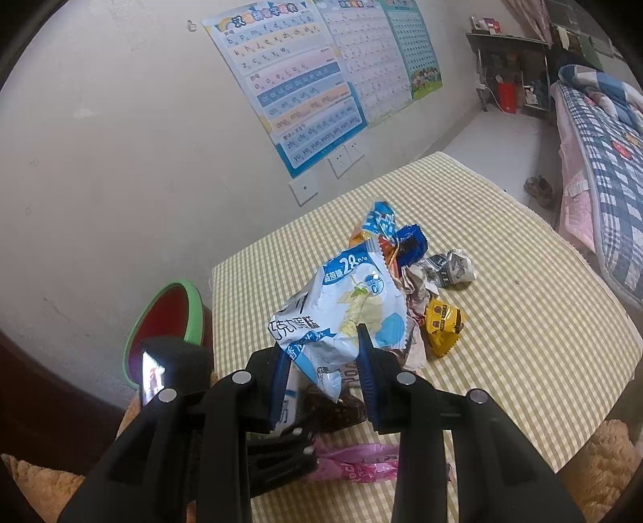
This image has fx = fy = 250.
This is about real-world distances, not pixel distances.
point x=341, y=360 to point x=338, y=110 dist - 86.5cm.
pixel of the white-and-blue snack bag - x=346, y=310
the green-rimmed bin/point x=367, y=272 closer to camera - Point x=367, y=272.
